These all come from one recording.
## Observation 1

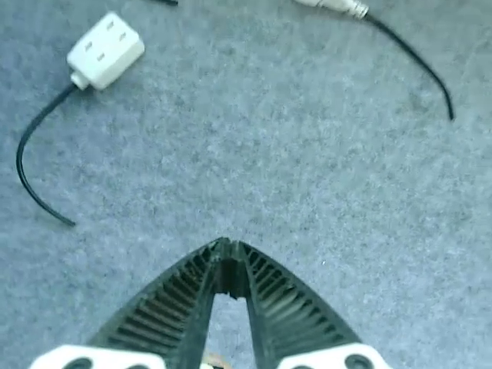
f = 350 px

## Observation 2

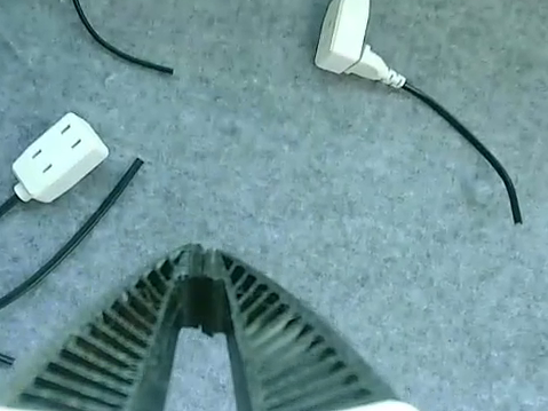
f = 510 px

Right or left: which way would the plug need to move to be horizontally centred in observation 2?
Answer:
Right.
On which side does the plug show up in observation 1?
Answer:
Left.
